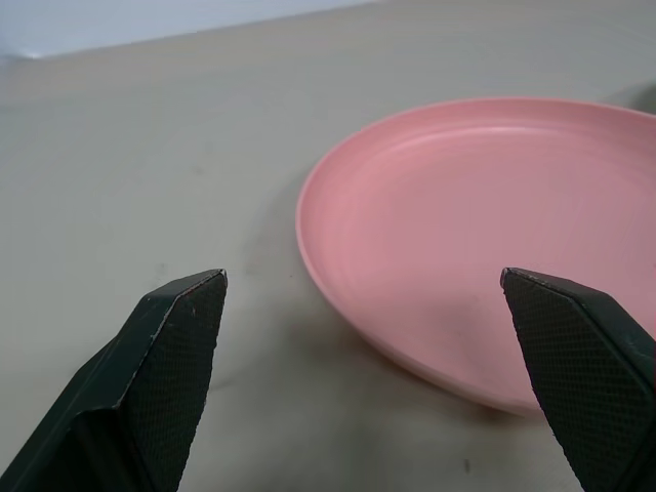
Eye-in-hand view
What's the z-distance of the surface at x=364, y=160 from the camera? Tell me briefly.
The camera is 23.3 centimeters from the surface at x=364, y=160.
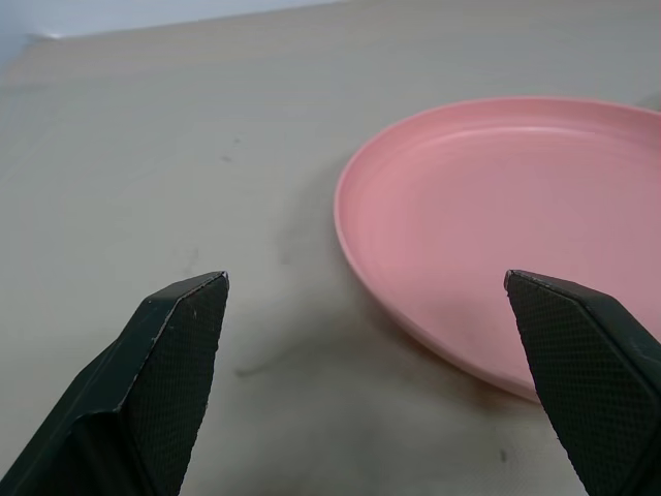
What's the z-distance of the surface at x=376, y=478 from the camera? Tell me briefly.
The camera is 11.6 centimeters from the surface at x=376, y=478.
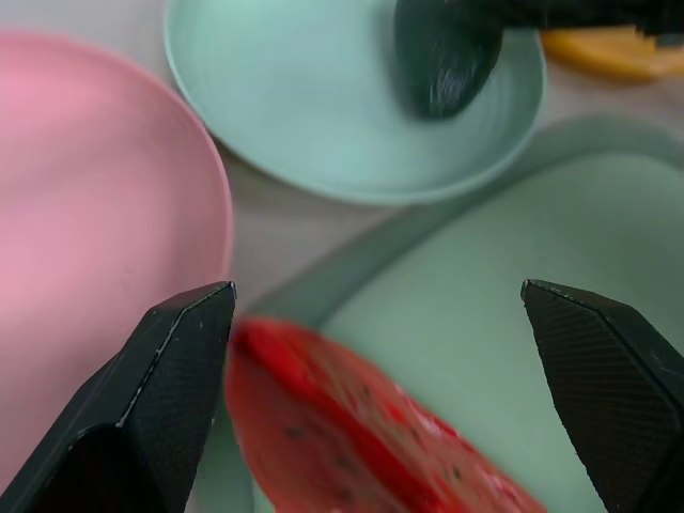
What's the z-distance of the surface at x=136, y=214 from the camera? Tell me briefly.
The camera is 18.3 centimeters from the surface at x=136, y=214.
